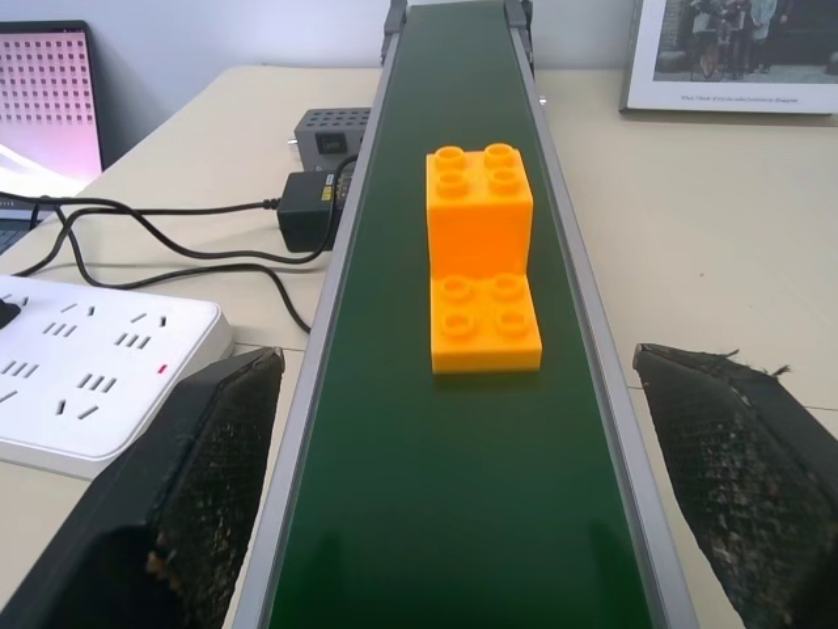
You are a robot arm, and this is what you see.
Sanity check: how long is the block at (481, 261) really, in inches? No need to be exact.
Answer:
It's about 3in long.
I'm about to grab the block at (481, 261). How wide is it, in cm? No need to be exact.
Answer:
My estimate is 3cm.
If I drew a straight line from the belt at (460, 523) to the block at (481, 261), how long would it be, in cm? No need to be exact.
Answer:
7cm
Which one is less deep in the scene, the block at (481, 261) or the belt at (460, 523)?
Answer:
the belt
